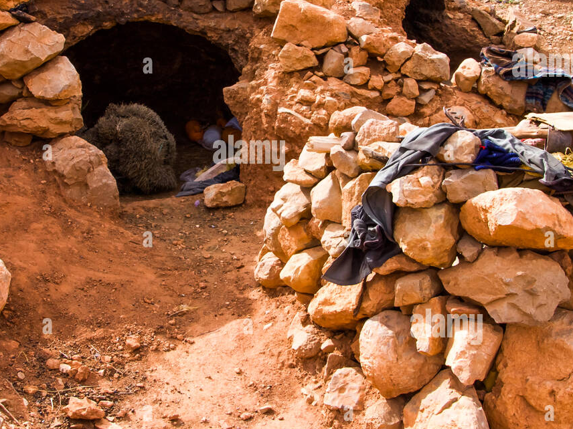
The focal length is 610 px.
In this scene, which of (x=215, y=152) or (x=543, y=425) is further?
(x=215, y=152)

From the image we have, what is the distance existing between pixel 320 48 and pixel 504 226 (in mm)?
3808

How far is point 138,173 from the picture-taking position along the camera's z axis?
6846mm

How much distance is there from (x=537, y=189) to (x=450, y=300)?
736mm

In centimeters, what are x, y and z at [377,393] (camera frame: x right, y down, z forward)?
(51, 101, 353)

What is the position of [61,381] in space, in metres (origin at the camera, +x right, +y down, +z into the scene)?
(-1.36, 1.01, 3.65)

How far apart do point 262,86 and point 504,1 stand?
5.21 meters

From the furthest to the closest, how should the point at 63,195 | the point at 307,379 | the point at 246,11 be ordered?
the point at 246,11 > the point at 63,195 > the point at 307,379

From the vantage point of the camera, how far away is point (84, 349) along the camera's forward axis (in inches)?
157

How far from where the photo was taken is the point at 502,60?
6.42 m

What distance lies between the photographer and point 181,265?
531 cm

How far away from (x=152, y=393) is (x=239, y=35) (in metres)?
4.59

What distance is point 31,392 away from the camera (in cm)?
346

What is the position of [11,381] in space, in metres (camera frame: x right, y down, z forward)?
(-1.60, 0.97, 3.49)

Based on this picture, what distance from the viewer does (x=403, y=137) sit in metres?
3.77

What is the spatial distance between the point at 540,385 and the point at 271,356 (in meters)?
1.65

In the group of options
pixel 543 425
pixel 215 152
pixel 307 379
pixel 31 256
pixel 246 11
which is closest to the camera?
pixel 543 425

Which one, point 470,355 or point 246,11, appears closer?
point 470,355

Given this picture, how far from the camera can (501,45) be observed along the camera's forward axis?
825cm

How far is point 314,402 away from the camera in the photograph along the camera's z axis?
3705 millimetres

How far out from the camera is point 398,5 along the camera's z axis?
730 centimetres

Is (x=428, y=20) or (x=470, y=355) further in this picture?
(x=428, y=20)

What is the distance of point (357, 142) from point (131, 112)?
4.13 metres
